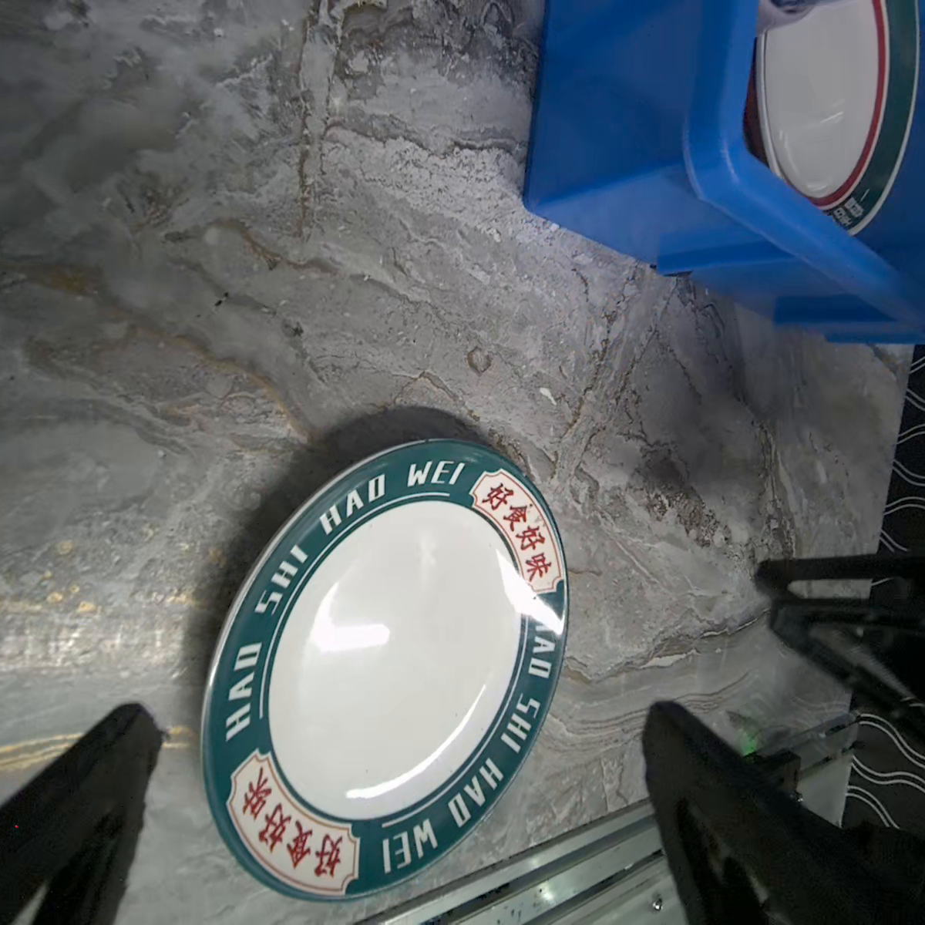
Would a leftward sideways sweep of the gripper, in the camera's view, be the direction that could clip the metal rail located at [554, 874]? no
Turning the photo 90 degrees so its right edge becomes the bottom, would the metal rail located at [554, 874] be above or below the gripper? below
